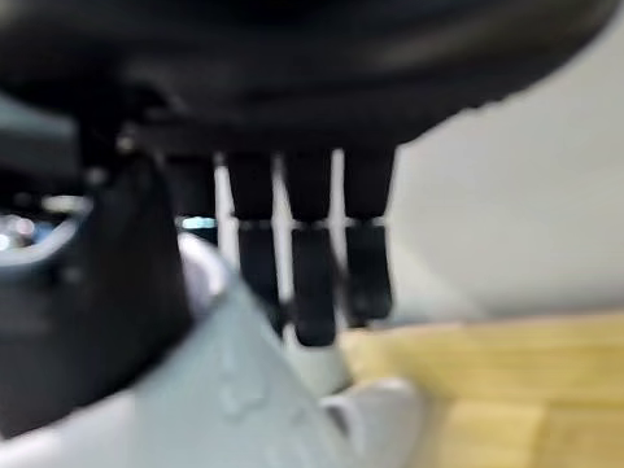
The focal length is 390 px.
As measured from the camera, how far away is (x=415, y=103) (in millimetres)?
62

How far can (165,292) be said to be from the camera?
0.222 feet

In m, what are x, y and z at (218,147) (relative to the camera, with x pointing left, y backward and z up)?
(0.020, -0.080, 0.018)

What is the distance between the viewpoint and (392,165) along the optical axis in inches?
4.58

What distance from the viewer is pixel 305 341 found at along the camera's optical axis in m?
0.132

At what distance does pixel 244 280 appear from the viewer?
5.08 inches

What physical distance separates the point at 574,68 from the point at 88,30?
30.3 centimetres

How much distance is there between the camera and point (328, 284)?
0.131 meters

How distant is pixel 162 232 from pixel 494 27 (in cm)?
5.8

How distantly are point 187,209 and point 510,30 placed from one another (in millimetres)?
100

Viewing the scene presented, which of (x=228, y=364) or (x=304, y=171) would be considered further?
(x=304, y=171)

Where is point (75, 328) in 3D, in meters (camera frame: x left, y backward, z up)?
(0.035, -0.056, -0.014)

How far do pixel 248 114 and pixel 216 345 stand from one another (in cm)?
4.1

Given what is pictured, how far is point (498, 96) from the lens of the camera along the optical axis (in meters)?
0.063

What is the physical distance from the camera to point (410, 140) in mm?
83

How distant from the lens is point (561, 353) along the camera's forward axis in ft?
1.055

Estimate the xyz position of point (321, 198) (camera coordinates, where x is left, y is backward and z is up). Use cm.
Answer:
(-0.3, -12.5, 1.1)

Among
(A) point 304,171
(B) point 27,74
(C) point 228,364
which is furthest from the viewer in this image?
(A) point 304,171

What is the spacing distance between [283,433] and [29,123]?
0.227ft

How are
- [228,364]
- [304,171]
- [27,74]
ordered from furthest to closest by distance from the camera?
[304,171]
[228,364]
[27,74]

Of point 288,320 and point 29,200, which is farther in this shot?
point 288,320

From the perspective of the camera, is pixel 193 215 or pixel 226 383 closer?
pixel 226 383

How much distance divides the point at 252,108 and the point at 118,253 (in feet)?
0.100
